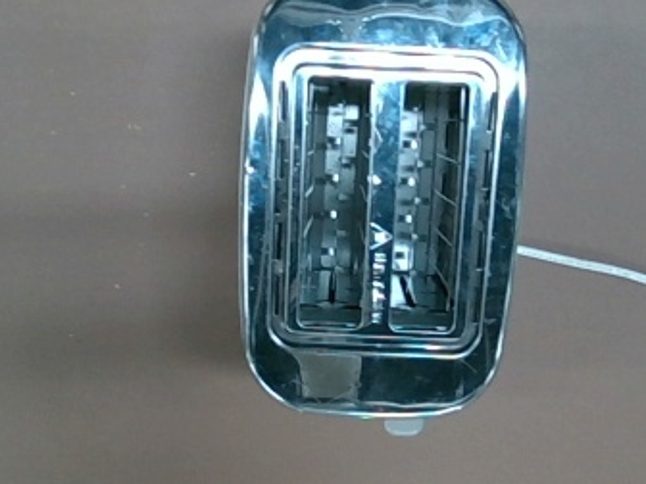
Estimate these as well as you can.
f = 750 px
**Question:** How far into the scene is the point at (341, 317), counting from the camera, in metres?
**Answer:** 0.435 metres.

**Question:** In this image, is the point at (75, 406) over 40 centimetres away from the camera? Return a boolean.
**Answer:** True

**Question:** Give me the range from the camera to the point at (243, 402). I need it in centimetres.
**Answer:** 61.9 centimetres.

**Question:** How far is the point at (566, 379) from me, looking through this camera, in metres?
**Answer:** 0.607 metres.

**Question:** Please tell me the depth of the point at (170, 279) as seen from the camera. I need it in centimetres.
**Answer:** 60.3 centimetres.

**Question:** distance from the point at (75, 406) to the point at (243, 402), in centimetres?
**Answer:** 13.7 centimetres.

